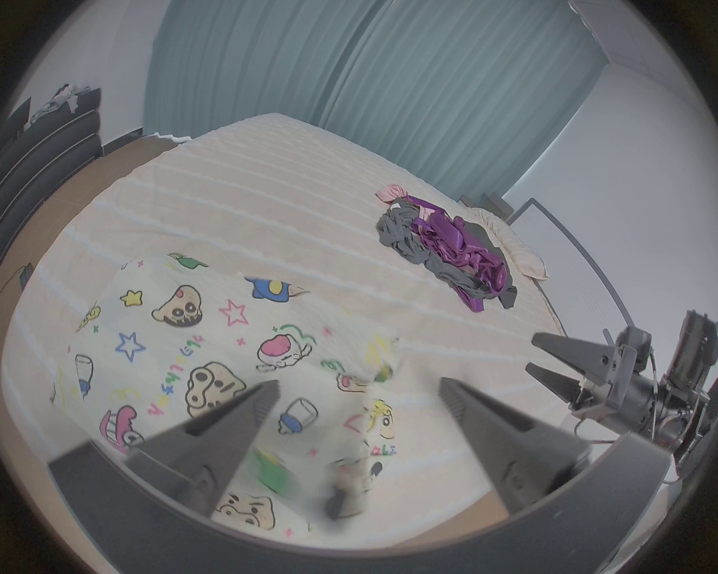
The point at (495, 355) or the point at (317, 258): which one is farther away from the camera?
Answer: I'd go with the point at (495, 355).
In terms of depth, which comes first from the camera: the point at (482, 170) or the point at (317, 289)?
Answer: The closer one is the point at (317, 289).
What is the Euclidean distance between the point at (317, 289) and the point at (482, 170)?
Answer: Roughly 1940 mm in a straight line.
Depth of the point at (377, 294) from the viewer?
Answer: The point at (377, 294) sits about 300 mm away.
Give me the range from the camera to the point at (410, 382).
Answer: Maybe 231 mm.
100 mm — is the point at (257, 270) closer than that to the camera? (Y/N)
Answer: N.
